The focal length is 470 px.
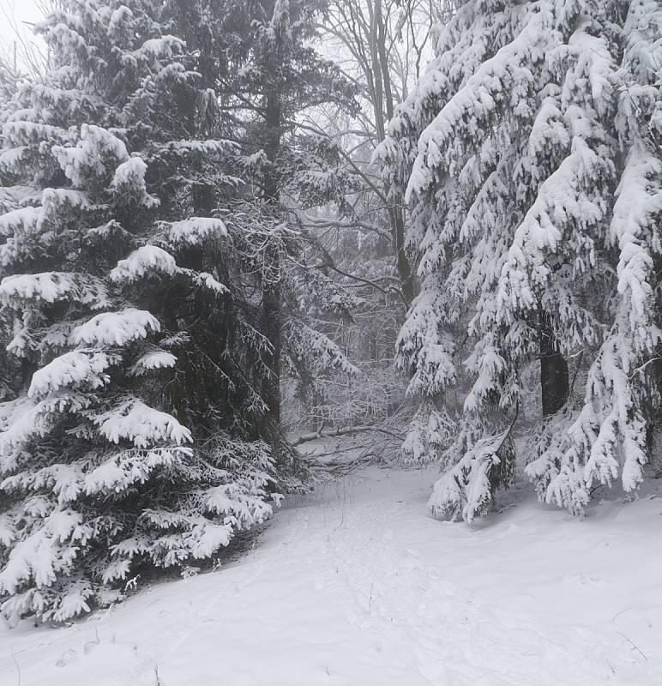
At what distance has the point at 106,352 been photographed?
6.44 metres

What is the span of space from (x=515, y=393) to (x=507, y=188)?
303 cm

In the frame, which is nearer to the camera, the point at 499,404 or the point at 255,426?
the point at 499,404

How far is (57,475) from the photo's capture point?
5.98m

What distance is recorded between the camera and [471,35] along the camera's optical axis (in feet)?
23.6

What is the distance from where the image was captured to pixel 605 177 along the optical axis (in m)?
5.70

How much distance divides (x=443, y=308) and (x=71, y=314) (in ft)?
20.3

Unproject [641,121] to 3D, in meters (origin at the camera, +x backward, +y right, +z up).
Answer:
(-5.28, 3.48, 2.48)

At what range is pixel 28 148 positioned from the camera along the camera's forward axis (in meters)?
6.65

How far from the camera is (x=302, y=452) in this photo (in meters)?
14.4

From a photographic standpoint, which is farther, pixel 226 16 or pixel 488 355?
pixel 226 16

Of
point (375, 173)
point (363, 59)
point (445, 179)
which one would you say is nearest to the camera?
point (445, 179)

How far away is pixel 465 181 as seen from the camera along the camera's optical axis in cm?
730

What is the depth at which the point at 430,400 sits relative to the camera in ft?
30.2

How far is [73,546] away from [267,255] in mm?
5829

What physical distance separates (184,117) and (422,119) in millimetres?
4335

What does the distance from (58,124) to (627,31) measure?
8.02 meters

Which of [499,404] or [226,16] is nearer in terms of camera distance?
[499,404]

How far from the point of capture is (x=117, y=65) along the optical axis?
25.2ft

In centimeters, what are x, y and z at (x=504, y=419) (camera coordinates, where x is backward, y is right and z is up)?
(-764, 281, -124)

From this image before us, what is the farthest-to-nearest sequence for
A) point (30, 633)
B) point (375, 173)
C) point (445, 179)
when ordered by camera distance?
point (375, 173), point (445, 179), point (30, 633)

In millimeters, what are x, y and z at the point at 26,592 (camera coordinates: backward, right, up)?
(-5602, -3618, -2967)

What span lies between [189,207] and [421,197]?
4435mm
